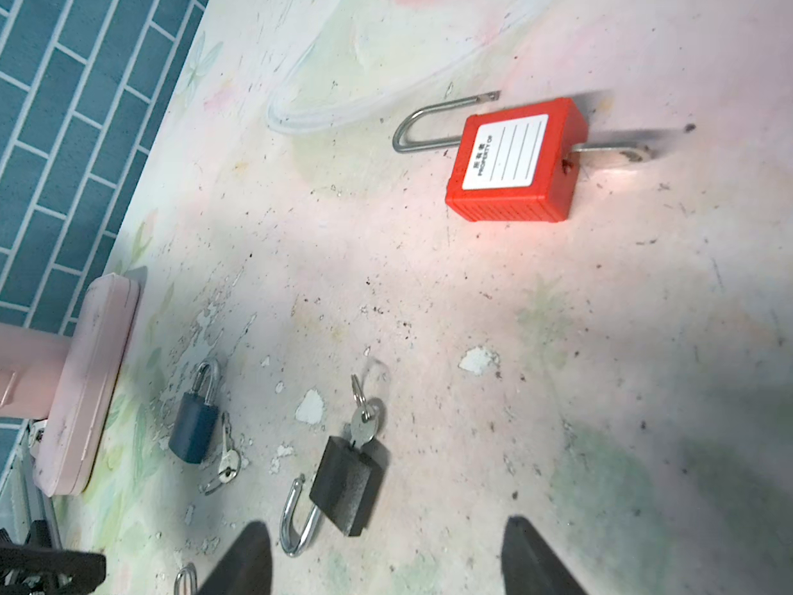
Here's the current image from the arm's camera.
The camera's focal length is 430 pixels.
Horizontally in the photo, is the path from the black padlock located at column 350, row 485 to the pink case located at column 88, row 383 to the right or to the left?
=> Left.
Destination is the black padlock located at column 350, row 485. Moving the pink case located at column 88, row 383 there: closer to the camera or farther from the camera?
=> Closer.
